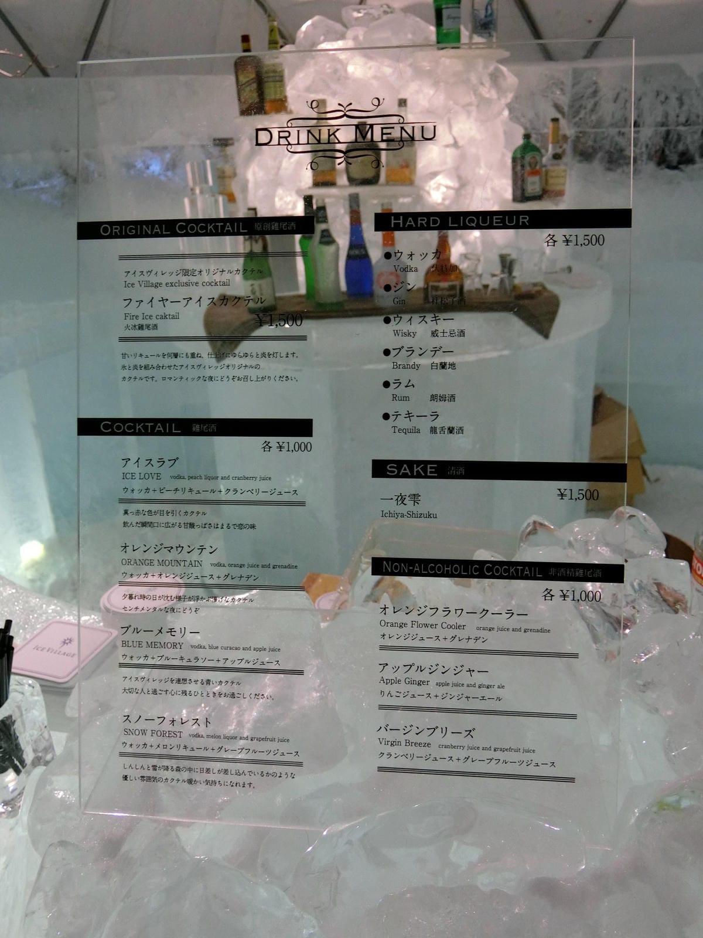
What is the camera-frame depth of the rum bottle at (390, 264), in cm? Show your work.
Edge pixels: (390, 230), (390, 305)
Physical size across the line of sight ≈ 21.0 cm
Size in the image = 305 - 230 = 75 px
Focal length ≈ 760 px
Distance from the camera = focal length × physical size / size in the image = 760 × 21.0 / 75 = 212.8 cm
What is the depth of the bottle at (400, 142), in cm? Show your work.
Edge pixels: (400, 98), (400, 185)
Physical size across the line of sight ≈ 26.8 cm
Size in the image = 185 - 98 = 87 px
Distance from the camera = focal length × physical size / size in the image = 760 × 26.8 / 87 = 234.1 cm
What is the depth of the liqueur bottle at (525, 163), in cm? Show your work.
Edge pixels: (526, 132), (526, 202)
Physical size across the line of sight ≈ 26.1 cm
Size in the image = 202 - 132 = 70 px
Distance from the camera = focal length × physical size / size in the image = 760 × 26.1 / 70 = 283.4 cm
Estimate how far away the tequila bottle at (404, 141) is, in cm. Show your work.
Edge pixels: (401, 98), (400, 186)
Physical size across the line of sight ≈ 26.8 cm
Size in the image = √((401 - 400)² + (186 - 98)²) = 88 px
Distance from the camera = focal length × physical size / size in the image = 760 × 26.8 / 88 = 231.5 cm
